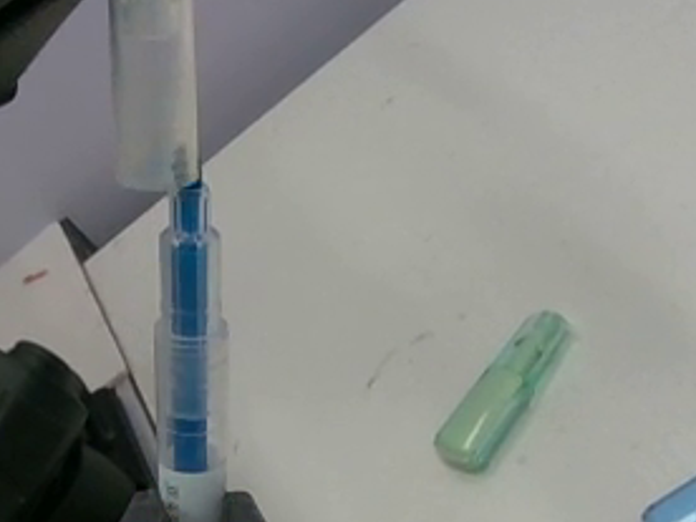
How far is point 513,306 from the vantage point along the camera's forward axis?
1.640ft

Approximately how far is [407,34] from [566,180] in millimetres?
196

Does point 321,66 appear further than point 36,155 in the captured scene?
Yes

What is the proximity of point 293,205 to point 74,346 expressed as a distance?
6.64 inches

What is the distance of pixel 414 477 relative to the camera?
46.0 cm

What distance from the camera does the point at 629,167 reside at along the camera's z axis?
52.3 cm

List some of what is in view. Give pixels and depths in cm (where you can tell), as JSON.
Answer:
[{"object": "clear cap", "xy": [152, 36]}, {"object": "thin blue pen", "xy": [187, 351], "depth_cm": 12.9}]

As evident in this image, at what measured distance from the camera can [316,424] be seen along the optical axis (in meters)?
0.507

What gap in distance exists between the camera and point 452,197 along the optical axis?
1.859 feet

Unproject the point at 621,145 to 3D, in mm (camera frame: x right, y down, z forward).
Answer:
(136, -57, 535)

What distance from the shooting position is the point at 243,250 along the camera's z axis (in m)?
0.622

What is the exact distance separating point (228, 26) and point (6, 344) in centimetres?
27.2

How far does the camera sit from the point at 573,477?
1.396ft

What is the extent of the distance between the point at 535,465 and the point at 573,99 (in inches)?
8.79

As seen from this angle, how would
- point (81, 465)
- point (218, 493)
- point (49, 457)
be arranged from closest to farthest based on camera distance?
point (218, 493) < point (49, 457) < point (81, 465)

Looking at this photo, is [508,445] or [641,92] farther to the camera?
[641,92]

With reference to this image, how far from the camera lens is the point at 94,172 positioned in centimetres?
72.6

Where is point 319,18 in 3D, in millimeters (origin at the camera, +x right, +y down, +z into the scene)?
(-23, -173, 743)
